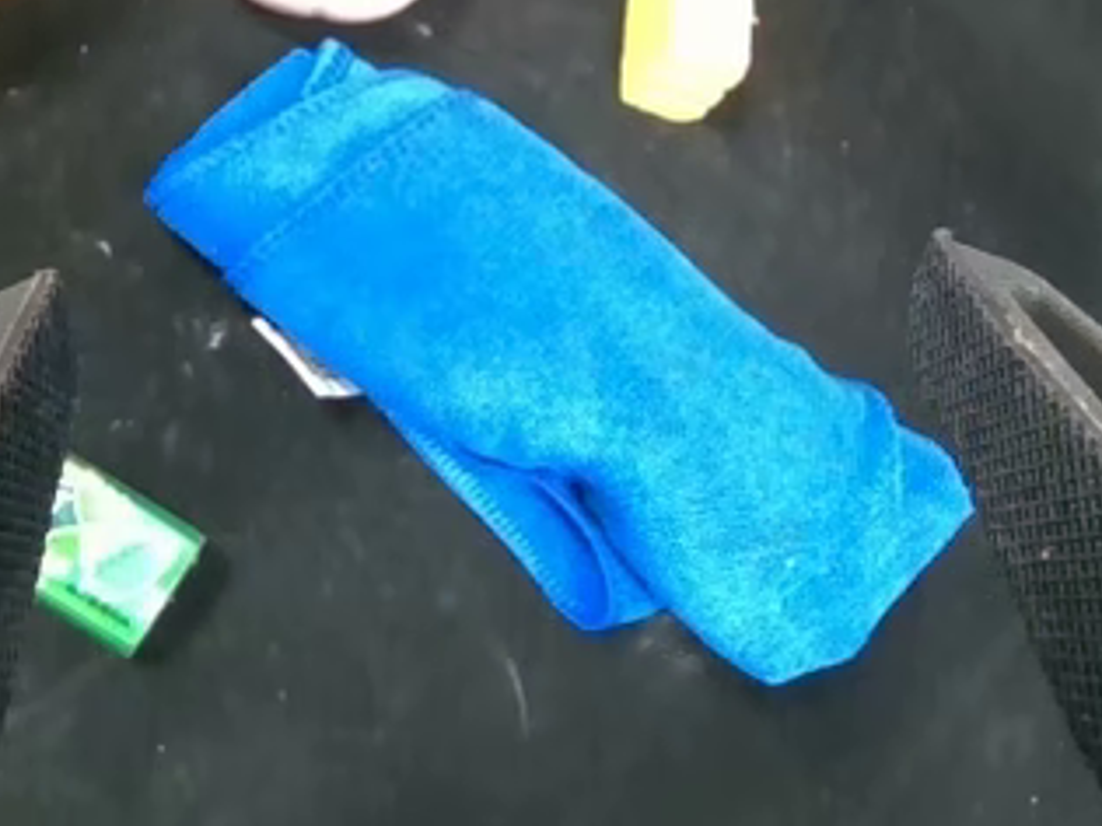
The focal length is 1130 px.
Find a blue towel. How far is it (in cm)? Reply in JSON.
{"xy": [697, 481], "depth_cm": 25.2}
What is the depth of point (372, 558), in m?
0.280
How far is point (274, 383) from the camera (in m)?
0.289
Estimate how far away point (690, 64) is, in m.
0.332
